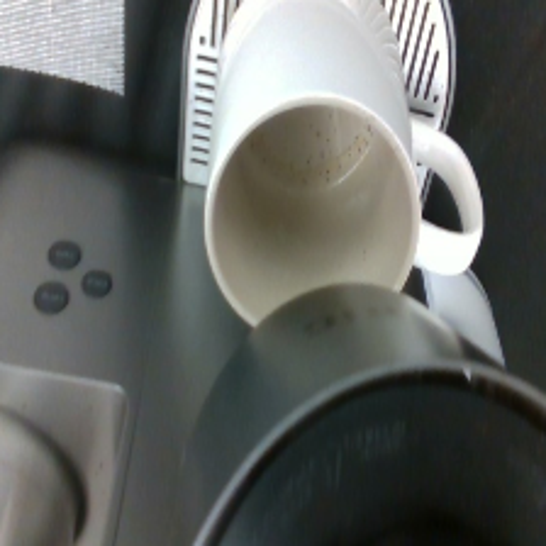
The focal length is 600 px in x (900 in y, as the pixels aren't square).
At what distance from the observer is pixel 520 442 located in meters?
0.129

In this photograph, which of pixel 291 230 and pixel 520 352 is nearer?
pixel 291 230

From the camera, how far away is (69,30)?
346mm

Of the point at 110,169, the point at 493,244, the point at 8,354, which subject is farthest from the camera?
the point at 493,244

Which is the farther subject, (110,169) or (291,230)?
(110,169)

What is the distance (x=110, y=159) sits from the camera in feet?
1.204

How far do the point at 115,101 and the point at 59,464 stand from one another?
0.485 feet

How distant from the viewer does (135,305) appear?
30.4cm

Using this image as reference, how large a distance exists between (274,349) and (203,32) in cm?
19.5

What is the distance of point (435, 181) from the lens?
1.201ft

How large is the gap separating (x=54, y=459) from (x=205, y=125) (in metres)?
0.145

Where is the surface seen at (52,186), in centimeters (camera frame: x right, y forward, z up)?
(-13.1, 34.4, 3.3)

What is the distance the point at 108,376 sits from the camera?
10.94 inches

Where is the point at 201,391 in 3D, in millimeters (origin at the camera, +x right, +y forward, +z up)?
(-38, 281, -37)

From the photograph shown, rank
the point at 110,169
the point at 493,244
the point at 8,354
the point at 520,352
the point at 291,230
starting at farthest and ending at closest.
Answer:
the point at 520,352
the point at 493,244
the point at 110,169
the point at 291,230
the point at 8,354

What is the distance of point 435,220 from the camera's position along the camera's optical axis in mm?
382

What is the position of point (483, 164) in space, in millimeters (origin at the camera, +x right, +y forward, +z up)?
(126, 376, 45)

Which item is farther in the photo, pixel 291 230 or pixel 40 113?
pixel 40 113

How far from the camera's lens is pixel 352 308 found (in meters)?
0.159

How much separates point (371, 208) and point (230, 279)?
0.081 metres

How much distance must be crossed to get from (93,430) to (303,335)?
0.168 metres

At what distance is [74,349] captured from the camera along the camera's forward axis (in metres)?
0.283

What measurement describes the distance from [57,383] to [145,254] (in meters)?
0.070
